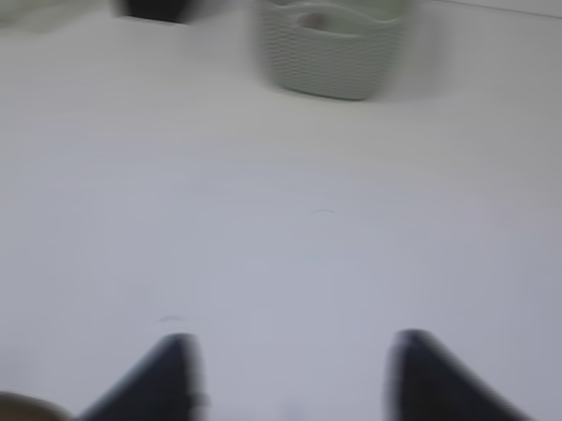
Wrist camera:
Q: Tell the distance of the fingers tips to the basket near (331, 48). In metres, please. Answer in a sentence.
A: Distance from the claw tips to the basket near (331, 48) is estimated at 0.40 m.
